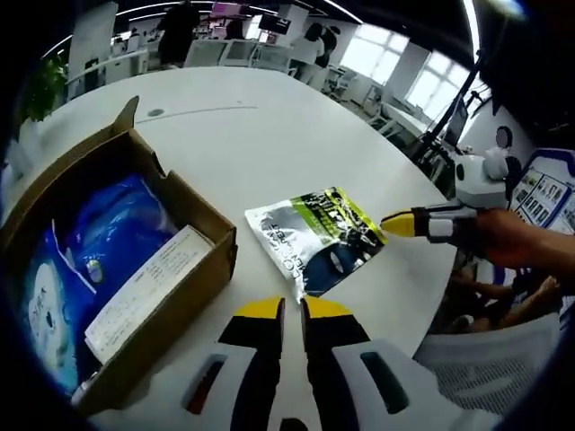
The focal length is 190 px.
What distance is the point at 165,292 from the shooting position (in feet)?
0.269

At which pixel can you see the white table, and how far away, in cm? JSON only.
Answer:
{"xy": [269, 136], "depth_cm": 33.7}

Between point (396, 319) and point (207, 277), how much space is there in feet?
0.701

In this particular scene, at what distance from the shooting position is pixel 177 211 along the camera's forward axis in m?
0.118

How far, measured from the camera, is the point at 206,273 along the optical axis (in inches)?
4.02

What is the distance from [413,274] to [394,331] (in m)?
0.101

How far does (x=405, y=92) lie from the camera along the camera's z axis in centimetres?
331.7

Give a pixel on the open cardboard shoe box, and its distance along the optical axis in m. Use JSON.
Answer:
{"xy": [205, 224], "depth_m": 0.108}

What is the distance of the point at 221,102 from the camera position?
0.385m

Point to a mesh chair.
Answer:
(485, 351)

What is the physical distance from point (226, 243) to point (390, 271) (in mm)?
215

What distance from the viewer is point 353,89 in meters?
3.986

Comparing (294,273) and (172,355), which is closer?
(172,355)

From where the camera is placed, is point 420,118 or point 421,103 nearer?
point 420,118

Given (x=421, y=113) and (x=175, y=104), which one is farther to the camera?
(x=421, y=113)

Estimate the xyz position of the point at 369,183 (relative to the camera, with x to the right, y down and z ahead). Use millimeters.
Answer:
(145, -59, 343)

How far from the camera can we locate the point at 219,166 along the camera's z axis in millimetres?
246

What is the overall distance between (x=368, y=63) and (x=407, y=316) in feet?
18.852

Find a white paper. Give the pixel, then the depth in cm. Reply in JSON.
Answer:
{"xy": [148, 278], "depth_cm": 8.1}

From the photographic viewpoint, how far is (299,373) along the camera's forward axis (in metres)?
0.123

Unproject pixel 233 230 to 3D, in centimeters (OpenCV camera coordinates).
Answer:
(-3.4, 0.9, 10.1)

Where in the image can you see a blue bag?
(107, 238)
